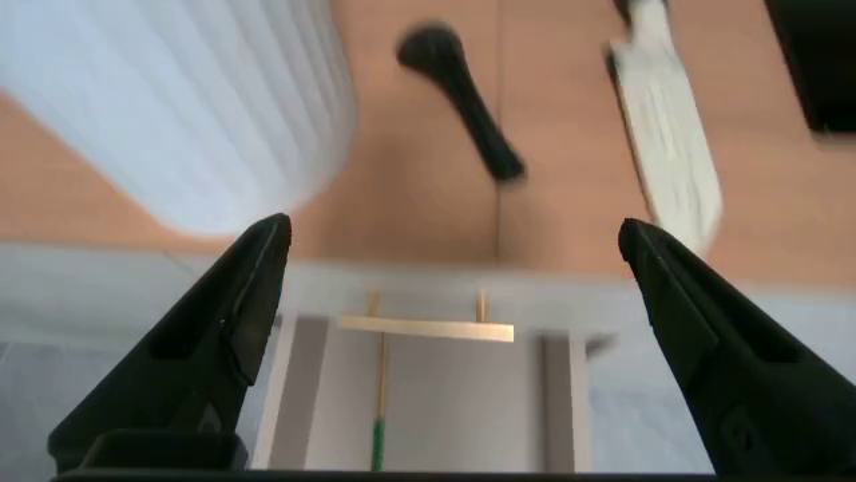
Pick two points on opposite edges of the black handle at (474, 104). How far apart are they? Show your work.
True span ≈ 12.7 cm
Opposite edges: (413, 31), (522, 163)
Span in the image = √((522 − 413)² + (163 − 31)²) = 171 px
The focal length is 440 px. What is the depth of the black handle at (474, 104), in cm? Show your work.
Depth = focal length × true span / span in the image = 440 × 12.7 / 171 = 32.7 cm
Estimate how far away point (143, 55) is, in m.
0.161
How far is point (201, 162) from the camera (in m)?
0.216
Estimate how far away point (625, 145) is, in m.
0.317
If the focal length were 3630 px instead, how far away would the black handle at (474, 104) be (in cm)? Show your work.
Depth = focal length × true span / span in the image = 3630 × 12.7 / 171 = 269.6 cm
